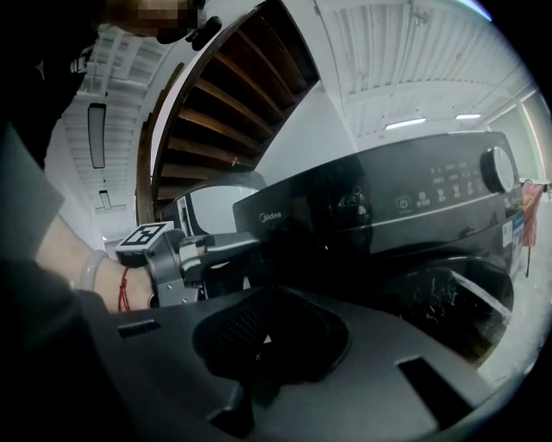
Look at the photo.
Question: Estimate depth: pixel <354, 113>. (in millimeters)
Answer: ~2022 mm

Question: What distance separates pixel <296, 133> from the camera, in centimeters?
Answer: ~151.0 cm

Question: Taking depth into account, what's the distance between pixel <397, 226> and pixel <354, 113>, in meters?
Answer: ~3.351 m

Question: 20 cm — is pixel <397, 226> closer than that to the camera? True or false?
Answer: True

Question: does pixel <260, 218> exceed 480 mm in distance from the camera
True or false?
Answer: False

